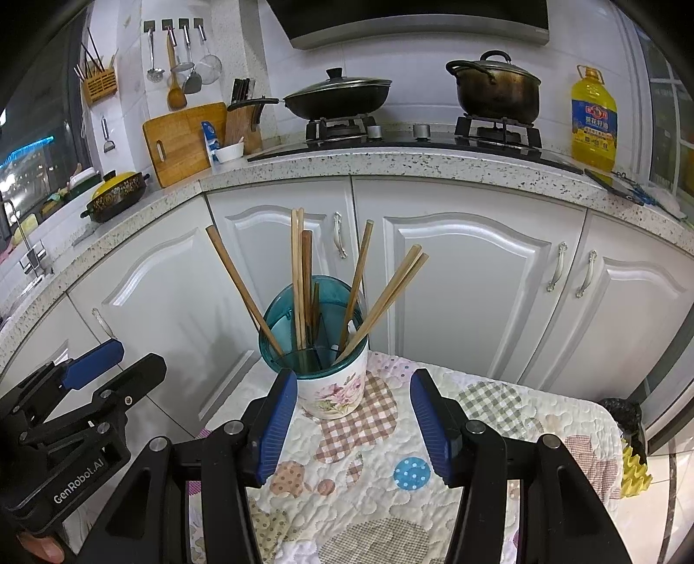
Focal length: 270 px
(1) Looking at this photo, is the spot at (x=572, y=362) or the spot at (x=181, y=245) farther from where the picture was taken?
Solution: spot at (x=181, y=245)
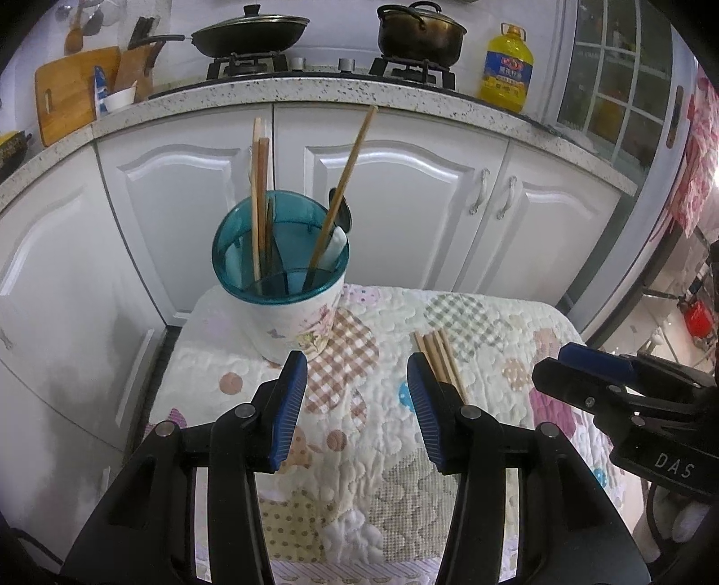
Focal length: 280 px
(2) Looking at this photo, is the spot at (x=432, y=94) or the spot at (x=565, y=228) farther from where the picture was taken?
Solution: spot at (x=565, y=228)
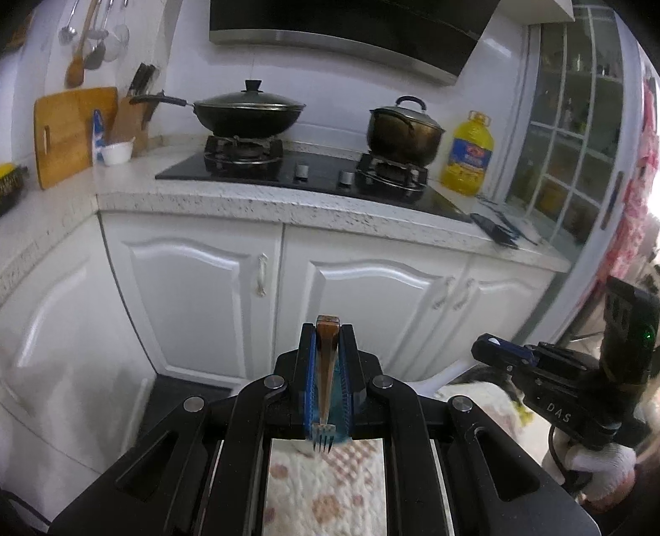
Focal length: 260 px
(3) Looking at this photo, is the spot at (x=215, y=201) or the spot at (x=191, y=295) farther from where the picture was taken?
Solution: spot at (x=191, y=295)
